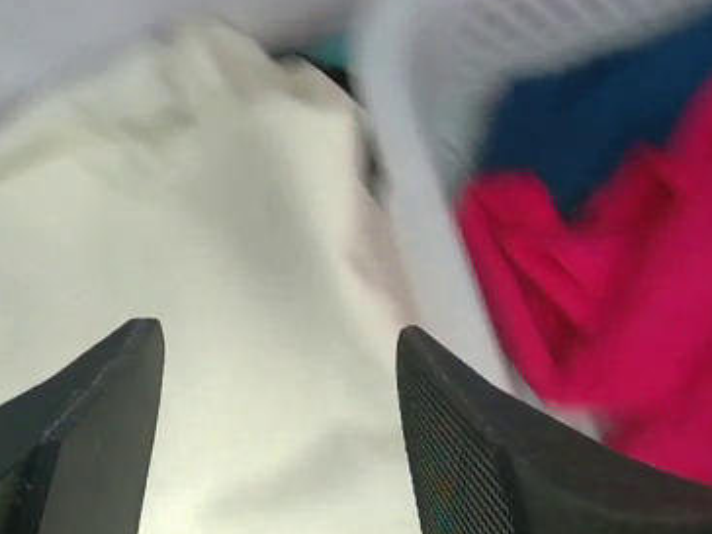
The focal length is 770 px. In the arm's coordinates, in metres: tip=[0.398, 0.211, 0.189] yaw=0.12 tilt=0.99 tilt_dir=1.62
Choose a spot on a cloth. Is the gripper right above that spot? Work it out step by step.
Cloth: pixel (184, 192)
Where the gripper would land: (243, 337)
Gap right in the image ≈ -0.020 m
Gap up in the image ≈ 0.047 m
Image right, in the arm's axes = (cos(yaw), sin(yaw)) = (cos(0.12), sin(0.12)) = (0.993, 0.120)
Image up, in the arm's axes = (-sin(yaw), cos(yaw)) = (-0.120, 0.993)
Move = gap right × image right + gap up × image up = -0.020 × (0.993, 0.120) + 0.047 × (-0.120, 0.993) = (-0.025, 0.044) m
Goal = tip + move = (0.398, 0.211) + (-0.025, 0.044) = (0.373, 0.255) m
Distance to move = √((-0.025)² + 0.044²) = 0.051 m
Lined up (within 0.02 m)? 0.051 ≥ 0.02, so no
